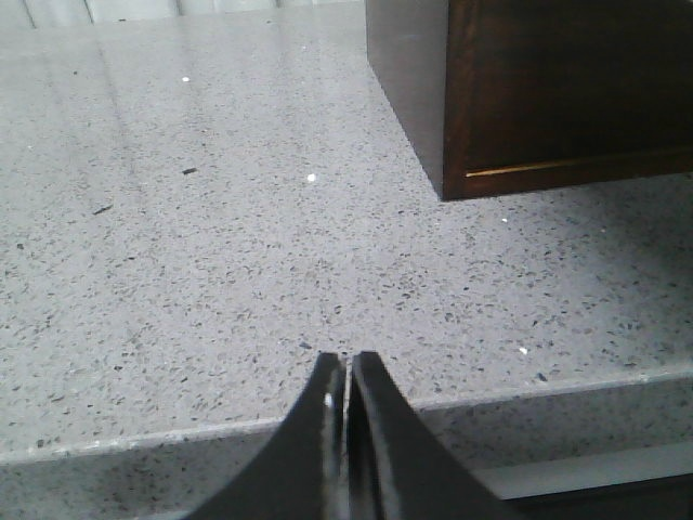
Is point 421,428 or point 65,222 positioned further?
point 65,222

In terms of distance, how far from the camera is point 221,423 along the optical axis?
16.8 cm

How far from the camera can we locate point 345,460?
0.352ft

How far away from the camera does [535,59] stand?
0.23 meters

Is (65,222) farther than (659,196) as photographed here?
Yes

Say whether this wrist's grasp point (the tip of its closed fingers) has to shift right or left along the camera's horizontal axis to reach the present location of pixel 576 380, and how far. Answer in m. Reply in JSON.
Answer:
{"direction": "right", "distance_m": 0.073}

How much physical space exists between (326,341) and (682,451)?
0.425 ft

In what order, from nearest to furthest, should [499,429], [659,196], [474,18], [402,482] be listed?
[402,482] → [499,429] → [474,18] → [659,196]

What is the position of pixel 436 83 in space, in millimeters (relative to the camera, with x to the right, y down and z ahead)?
(41, -70, 244)

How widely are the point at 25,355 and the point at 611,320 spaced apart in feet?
0.70

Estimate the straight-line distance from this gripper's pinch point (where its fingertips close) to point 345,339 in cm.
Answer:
7.7

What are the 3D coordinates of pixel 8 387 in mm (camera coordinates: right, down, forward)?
(-118, 52, 188)

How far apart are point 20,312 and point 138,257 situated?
0.05m

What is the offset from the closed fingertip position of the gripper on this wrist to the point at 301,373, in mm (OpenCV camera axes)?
(-15, 13, 66)

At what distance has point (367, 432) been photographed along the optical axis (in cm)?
8.2

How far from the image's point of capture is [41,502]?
6.78 inches

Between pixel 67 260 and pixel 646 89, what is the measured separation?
0.28 m

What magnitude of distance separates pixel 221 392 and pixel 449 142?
0.483 ft

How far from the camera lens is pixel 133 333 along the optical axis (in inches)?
8.09

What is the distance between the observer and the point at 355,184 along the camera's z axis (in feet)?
0.94

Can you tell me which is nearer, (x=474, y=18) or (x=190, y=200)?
(x=474, y=18)

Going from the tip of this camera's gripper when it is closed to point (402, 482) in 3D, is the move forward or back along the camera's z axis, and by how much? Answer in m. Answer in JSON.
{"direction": "back", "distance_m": 0.048}

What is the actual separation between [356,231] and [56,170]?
0.671ft

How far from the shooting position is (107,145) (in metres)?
0.36

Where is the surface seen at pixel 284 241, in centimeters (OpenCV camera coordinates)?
(-2.9, 0.1, 24.9)

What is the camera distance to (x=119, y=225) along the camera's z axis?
27.2cm

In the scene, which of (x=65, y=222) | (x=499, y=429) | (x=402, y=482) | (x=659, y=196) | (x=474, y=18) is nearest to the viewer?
(x=402, y=482)
